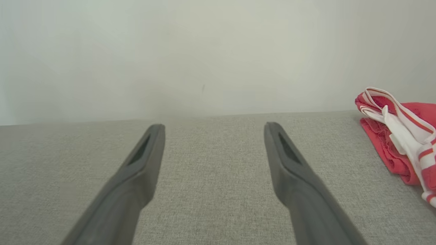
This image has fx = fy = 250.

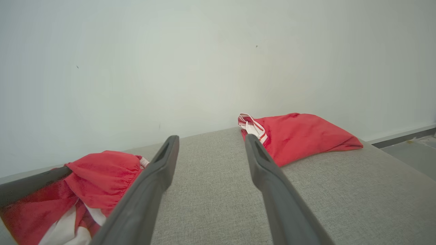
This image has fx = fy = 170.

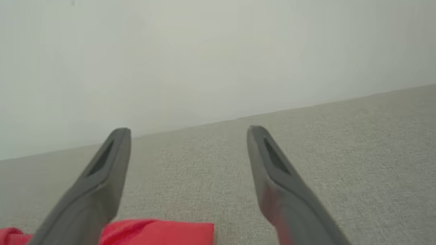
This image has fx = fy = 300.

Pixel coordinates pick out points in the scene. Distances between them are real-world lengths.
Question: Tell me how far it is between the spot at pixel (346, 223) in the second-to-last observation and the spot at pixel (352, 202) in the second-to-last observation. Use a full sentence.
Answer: The spot at pixel (346, 223) in the second-to-last observation and the spot at pixel (352, 202) in the second-to-last observation are 3.7 centimeters apart.

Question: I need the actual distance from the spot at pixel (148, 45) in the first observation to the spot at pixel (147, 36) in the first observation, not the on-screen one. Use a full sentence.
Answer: distance from the spot at pixel (148, 45) in the first observation to the spot at pixel (147, 36) in the first observation is roughly 1.8 centimeters

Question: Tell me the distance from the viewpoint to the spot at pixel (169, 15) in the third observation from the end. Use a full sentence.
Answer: The spot at pixel (169, 15) in the third observation from the end has a depth from the camera of 49.8 centimeters.

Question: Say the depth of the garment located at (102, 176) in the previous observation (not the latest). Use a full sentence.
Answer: The camera sees the garment located at (102, 176) in the previous observation (not the latest) at a depth of 20.3 centimeters.

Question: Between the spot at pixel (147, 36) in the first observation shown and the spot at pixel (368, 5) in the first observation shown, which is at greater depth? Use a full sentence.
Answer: Of the spot at pixel (147, 36) in the first observation shown and the spot at pixel (368, 5) in the first observation shown, the one sitting further away is the spot at pixel (147, 36) in the first observation shown.

